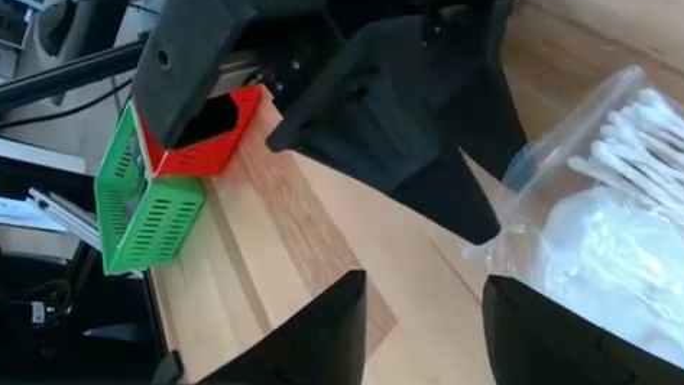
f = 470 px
Let me know whether point (x=561, y=371) is farther from the camera than 0.1 m. Yes or no?
Answer:
No
Depth of the bag near (x=670, y=238) from the viewer (meters)?
Answer:
~0.153 m
Please tell me the depth of point (x=577, y=159) as seen from the camera. I need it in meters.
Answer:
~0.186 m
What distance separates point (x=667, y=99) from the camera (meters)?
Answer:
~0.164 m
Point (x=412, y=267) closer than point (x=219, y=22)? Yes or no?
Answer:
No
How much distance separates the camera from point (x=336, y=128) (meters)?
Answer:
~0.160 m
0.25 m: is point (x=660, y=116) farther than that from the camera? Yes or no?
Answer:
No
Measure the bag near (x=670, y=238) to point (x=667, y=99), straight line. I need it in meters.
Answer:
~0.052 m
